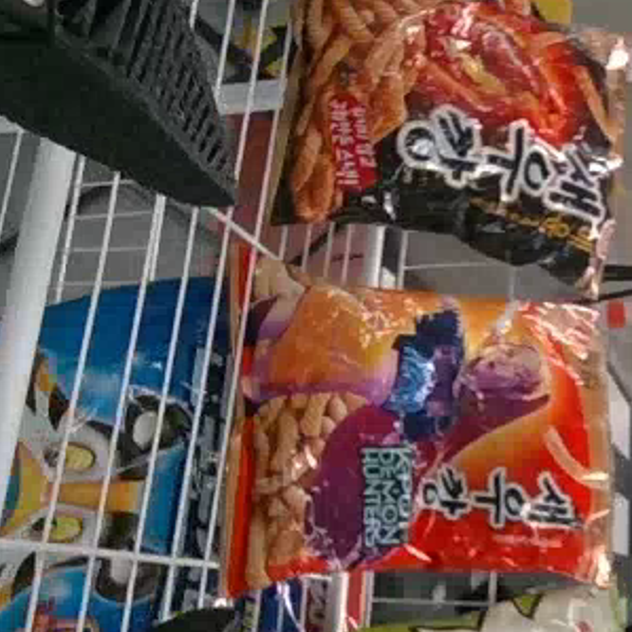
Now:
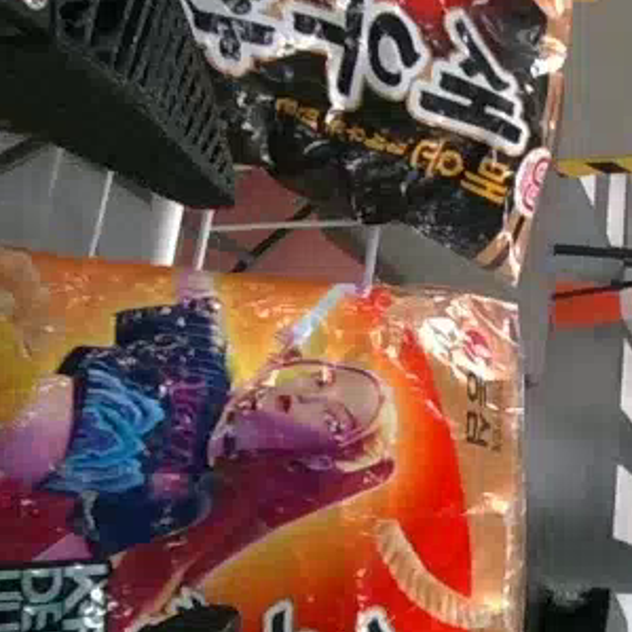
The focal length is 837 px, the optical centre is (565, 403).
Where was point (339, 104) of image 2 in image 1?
[505, 200]
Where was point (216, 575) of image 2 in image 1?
[459, 456]
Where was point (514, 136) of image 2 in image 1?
[597, 213]
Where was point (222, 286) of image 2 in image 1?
[461, 302]
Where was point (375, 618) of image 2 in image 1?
[546, 477]
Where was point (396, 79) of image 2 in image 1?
[537, 186]
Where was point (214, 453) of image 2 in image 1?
[456, 391]
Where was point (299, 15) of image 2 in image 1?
[490, 155]
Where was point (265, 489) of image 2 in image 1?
[482, 410]
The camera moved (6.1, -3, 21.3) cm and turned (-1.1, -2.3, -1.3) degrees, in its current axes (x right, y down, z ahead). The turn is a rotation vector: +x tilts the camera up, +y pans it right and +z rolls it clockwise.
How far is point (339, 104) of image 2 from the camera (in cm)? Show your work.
Same point in image 1: (505, 200)
Lens distortion: small
Without the rotation = (505, 200) rotated by (1.1, 2.3, 1.3) degrees = (543, 182)
Shift in x = 543 - 339 = 204 px
Pixels from centre = 543 - 565 = -22 px
Depth = (focal length * move right - pixels from centre * move ahead) / shift = (837 * 6.1 - (-22) * 21.3) / 204 = (5105.7 - (-468.6)) / 204 = 5574.3 / 204 = 27.3 cm
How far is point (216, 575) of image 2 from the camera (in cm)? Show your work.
Same point in image 1: (459, 456)
Lens distortion: small
Without the rotation = (459, 456) rotated by (1.1, 2.3, 1.3) degrees = (492, 438)
Shift in x = 492 - 216 = 276 px
Pixels from centre = 492 - 565 = -73 px
Depth = (focal length * move right - pixels from centre * move ahead) / shift = (837 * 6.1 - (-73) * 21.3) / 276 = (5105.7 - (-1554.9)) / 276 = 6660.6 / 276 = 24.1 cm
